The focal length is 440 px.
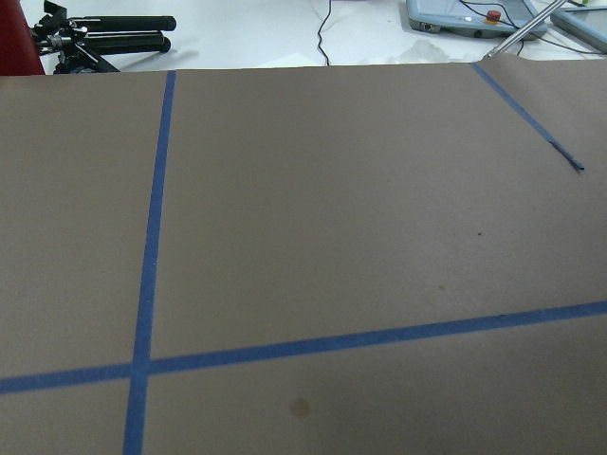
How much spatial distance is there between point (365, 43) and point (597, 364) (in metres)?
0.790

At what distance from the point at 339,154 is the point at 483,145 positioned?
15.3cm

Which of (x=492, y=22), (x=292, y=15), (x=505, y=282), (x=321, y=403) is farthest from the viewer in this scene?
(x=292, y=15)

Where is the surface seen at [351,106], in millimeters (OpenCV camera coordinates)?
(54, -141, 503)

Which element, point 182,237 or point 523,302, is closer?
point 523,302

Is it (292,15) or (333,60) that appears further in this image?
(292,15)

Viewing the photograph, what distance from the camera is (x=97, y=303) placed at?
299 millimetres

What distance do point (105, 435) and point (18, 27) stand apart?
0.526 meters

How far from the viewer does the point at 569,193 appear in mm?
405

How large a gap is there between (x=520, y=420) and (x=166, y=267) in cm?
25.0

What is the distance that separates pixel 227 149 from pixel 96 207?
0.435 feet

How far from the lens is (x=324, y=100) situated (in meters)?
0.510

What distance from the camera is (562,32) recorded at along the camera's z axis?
0.999m

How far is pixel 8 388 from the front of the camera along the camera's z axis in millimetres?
255

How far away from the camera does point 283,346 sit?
0.924 feet

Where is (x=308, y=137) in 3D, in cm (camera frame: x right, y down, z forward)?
(0.5, -9.5, 45.4)

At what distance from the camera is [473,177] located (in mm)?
417

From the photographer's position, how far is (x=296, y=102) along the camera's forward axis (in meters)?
0.505

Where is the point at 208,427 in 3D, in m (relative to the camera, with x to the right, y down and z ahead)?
(-0.053, 0.109, 0.244)

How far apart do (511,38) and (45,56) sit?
839 millimetres

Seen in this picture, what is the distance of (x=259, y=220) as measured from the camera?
36.3cm

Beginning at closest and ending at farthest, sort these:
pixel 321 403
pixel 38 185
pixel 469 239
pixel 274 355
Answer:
pixel 321 403 < pixel 274 355 < pixel 469 239 < pixel 38 185

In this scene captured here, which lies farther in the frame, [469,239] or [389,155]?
[389,155]
